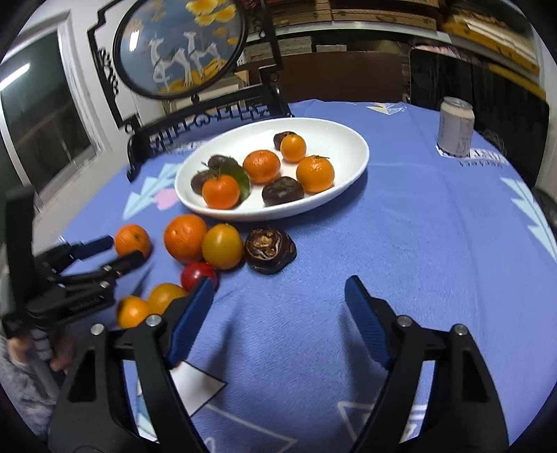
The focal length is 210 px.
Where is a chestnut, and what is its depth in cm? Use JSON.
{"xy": [268, 249], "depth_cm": 16.9}
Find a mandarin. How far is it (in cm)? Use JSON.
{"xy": [132, 240], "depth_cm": 19.3}
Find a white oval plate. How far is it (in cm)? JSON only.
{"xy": [348, 139], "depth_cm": 27.8}
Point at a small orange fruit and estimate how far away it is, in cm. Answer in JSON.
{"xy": [131, 311], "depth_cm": 13.2}
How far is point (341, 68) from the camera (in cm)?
82.3
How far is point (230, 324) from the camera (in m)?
0.148
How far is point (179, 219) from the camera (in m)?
0.185
